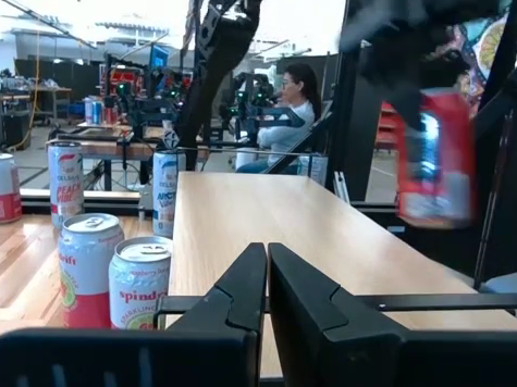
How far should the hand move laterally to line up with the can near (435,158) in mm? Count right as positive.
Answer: 166
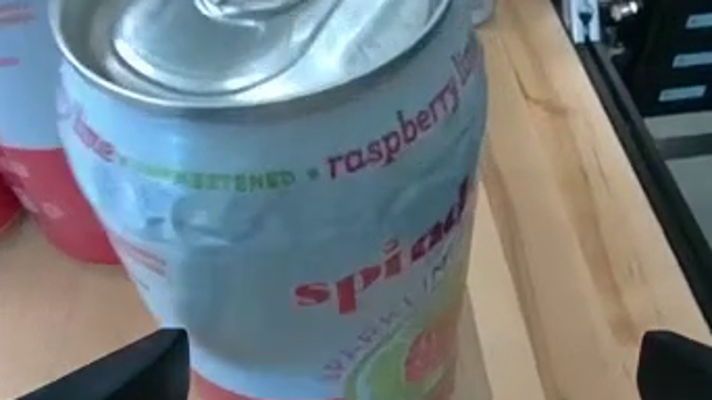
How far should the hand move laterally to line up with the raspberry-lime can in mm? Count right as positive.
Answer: -18
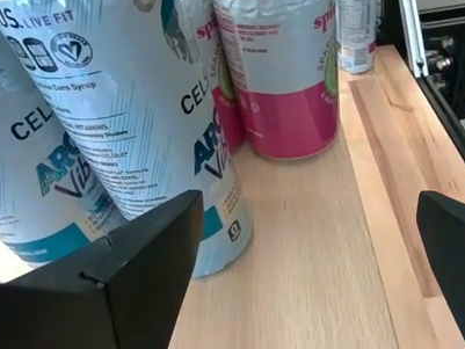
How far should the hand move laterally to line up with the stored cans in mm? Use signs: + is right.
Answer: -63
